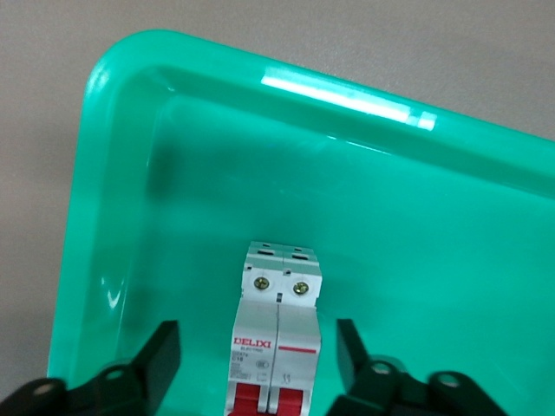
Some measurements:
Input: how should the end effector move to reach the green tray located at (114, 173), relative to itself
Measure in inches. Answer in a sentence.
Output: The green tray is 2.7 inches left, 3.0 inches up and 0.2 inches forward.
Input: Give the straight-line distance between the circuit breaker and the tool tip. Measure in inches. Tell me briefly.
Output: About 1.3 inches from the circuit breaker.
